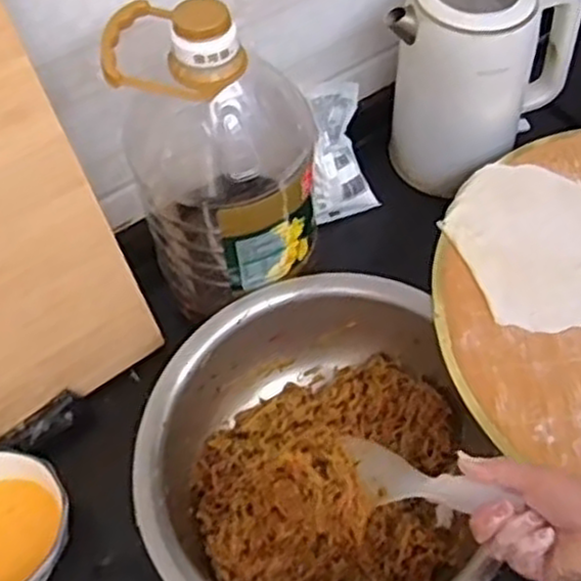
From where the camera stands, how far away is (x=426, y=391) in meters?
0.725

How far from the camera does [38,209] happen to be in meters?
0.635

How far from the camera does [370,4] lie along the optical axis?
0.813m

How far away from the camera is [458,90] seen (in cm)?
76.4

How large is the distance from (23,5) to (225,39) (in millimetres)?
160

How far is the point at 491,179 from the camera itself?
2.504 feet

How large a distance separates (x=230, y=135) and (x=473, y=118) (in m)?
0.316

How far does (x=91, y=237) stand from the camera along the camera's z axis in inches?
26.66

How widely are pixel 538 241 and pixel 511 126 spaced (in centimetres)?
20.4

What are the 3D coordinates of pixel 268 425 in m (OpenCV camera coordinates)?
(-0.016, 0.121, 0.734)

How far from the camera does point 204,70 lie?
564mm

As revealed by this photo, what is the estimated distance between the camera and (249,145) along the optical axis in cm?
61.7

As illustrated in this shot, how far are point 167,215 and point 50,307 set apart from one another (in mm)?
130

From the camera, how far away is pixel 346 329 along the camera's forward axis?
2.487 ft

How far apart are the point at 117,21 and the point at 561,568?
50.4 cm

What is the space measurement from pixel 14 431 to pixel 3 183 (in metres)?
0.255

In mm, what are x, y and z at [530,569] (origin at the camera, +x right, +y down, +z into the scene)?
(161, 184, 509)

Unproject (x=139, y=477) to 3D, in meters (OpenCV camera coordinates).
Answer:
(-0.113, 0.142, 0.644)
